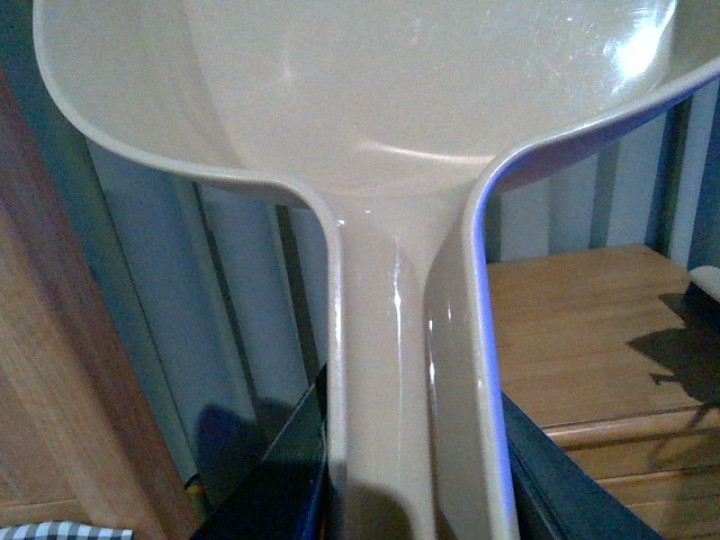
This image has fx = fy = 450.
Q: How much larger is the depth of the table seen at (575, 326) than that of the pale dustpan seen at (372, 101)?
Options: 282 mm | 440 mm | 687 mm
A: 440 mm
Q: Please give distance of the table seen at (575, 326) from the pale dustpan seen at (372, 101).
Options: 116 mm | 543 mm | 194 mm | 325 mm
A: 543 mm
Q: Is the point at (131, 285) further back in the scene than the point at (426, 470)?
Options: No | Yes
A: Yes
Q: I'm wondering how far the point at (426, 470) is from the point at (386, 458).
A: 8 mm
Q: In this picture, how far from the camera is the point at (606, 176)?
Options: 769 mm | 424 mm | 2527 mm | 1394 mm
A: 769 mm
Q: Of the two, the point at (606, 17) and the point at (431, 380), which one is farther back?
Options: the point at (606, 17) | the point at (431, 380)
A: the point at (606, 17)
